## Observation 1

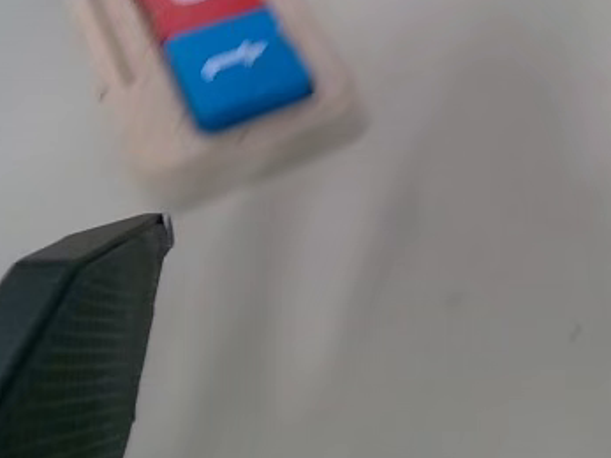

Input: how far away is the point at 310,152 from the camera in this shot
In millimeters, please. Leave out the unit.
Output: 187
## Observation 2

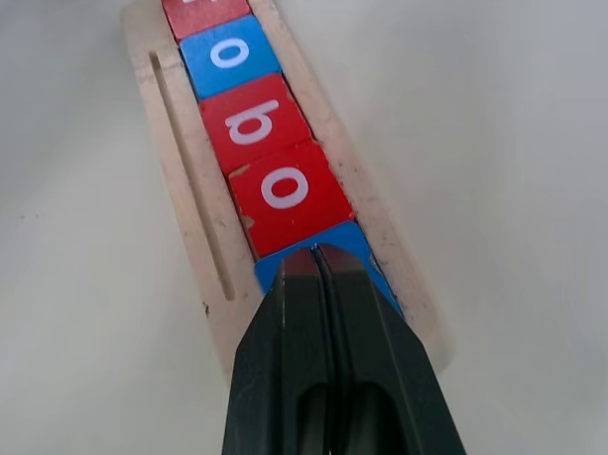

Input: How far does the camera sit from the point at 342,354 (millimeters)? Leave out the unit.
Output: 60
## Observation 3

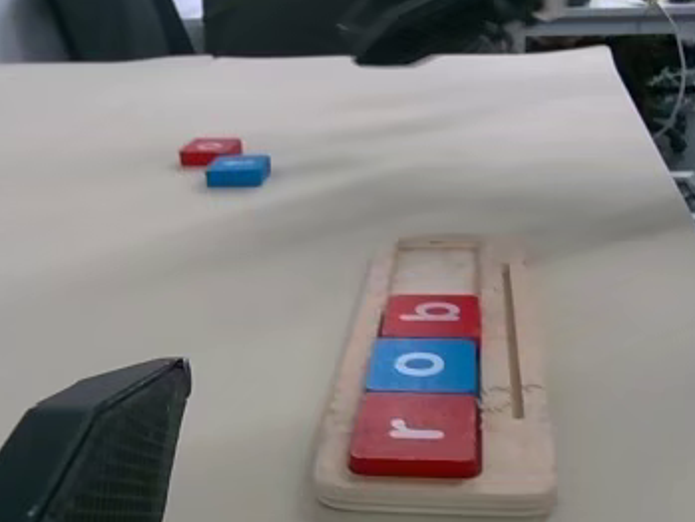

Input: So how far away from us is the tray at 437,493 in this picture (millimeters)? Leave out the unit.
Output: 180
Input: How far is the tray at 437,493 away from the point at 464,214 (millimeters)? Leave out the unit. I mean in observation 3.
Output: 210
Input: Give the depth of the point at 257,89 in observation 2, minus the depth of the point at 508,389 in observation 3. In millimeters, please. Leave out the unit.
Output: -74
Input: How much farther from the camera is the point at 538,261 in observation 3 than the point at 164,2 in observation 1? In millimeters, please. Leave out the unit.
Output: 117
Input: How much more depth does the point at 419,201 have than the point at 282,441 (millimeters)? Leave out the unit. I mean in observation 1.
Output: 30
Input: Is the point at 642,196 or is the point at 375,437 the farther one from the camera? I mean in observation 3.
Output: point at 642,196
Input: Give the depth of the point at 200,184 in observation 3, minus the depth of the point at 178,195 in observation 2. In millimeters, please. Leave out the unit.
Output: 311
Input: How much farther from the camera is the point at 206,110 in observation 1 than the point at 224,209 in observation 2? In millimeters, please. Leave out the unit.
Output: 55
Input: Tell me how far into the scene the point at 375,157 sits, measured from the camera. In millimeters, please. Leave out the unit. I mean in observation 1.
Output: 183
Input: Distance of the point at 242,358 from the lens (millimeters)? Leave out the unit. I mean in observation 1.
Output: 157
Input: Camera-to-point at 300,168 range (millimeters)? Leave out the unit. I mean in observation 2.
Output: 128
